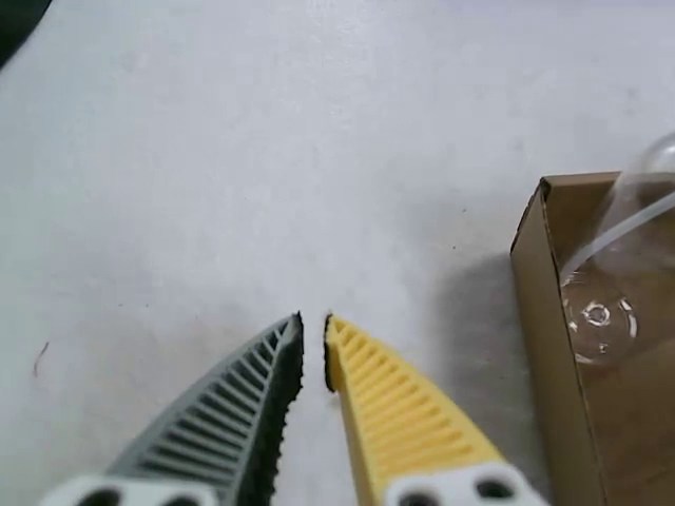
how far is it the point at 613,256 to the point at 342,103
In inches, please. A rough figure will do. 7
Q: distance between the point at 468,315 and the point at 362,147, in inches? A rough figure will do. 4
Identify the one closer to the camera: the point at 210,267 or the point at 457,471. point at 457,471
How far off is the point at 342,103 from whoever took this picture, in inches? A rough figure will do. 10
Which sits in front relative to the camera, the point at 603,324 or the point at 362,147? point at 603,324
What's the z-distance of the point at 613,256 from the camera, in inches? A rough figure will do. 6
